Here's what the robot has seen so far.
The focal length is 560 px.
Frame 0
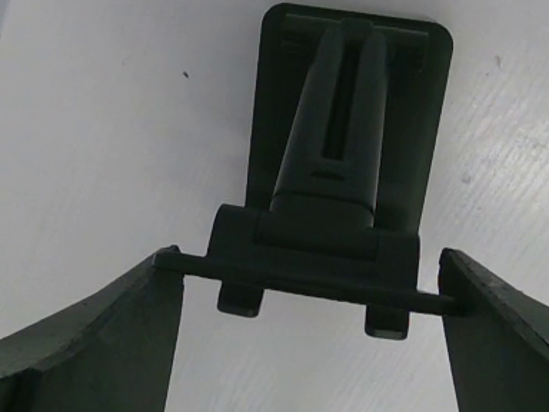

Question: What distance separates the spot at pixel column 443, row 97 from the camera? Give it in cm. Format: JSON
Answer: {"result_cm": 19.8}

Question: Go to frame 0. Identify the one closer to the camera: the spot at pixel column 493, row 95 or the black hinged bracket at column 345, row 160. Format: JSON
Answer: {"result": "black hinged bracket at column 345, row 160"}

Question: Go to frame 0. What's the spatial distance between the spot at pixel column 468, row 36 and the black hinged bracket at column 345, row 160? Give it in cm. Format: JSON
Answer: {"result_cm": 9.0}

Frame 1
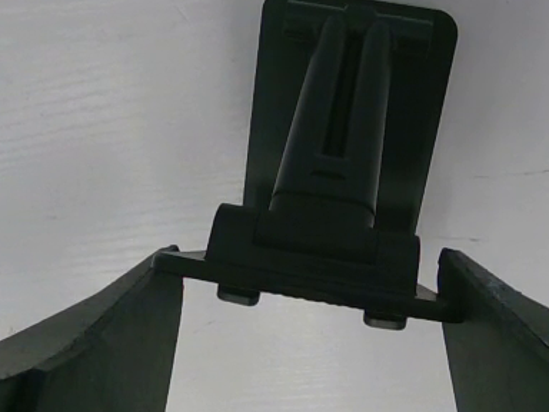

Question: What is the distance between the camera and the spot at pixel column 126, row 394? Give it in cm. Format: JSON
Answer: {"result_cm": 10.2}

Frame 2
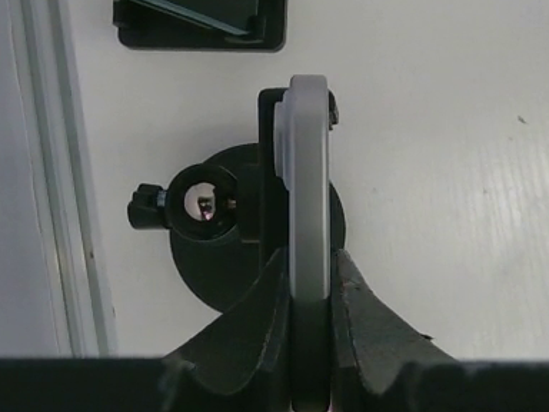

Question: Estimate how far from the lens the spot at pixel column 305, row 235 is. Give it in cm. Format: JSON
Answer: {"result_cm": 12.0}

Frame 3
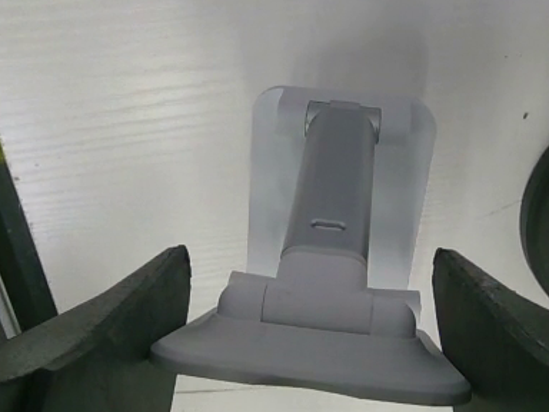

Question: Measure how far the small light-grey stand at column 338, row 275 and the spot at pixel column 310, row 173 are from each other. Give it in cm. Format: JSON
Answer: {"result_cm": 3.8}

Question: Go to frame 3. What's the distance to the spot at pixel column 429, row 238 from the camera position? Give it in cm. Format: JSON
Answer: {"result_cm": 24.1}

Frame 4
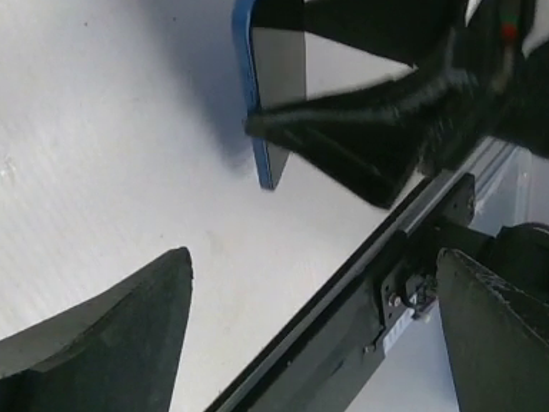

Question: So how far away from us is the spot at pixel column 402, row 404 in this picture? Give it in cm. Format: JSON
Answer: {"result_cm": 69.0}

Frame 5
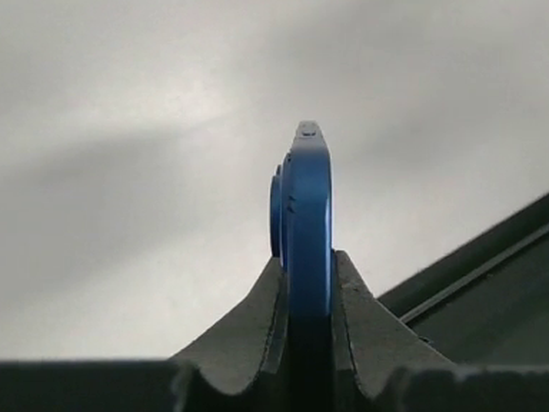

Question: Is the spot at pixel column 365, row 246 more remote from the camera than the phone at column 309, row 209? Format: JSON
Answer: {"result": true}

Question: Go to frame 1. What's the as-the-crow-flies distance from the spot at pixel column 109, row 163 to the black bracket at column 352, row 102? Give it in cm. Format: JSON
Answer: {"result_cm": 12.0}

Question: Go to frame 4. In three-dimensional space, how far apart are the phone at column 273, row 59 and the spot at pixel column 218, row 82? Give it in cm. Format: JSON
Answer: {"result_cm": 6.2}

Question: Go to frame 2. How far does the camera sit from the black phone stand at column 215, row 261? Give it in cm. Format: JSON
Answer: {"result_cm": 36.5}

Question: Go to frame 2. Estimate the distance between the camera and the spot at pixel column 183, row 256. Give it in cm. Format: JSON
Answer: {"result_cm": 36.8}

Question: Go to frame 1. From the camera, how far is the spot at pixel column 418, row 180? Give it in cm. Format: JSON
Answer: {"result_cm": 21.0}

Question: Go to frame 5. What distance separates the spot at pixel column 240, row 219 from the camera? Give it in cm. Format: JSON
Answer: {"result_cm": 39.1}

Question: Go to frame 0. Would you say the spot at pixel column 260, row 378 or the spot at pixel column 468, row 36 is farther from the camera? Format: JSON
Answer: {"result": "spot at pixel column 260, row 378"}

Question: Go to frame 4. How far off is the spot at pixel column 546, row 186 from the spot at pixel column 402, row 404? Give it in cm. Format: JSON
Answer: {"result_cm": 38.4}

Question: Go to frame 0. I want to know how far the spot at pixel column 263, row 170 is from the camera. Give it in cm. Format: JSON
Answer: {"result_cm": 21.4}

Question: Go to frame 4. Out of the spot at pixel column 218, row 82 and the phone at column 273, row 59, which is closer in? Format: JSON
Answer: {"result": "phone at column 273, row 59"}

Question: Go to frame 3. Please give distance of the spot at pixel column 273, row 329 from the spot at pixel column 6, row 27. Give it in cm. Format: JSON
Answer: {"result_cm": 19.4}

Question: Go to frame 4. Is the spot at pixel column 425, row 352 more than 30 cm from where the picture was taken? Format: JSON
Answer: {"result": true}

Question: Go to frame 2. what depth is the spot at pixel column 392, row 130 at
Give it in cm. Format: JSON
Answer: {"result_cm": 35.8}

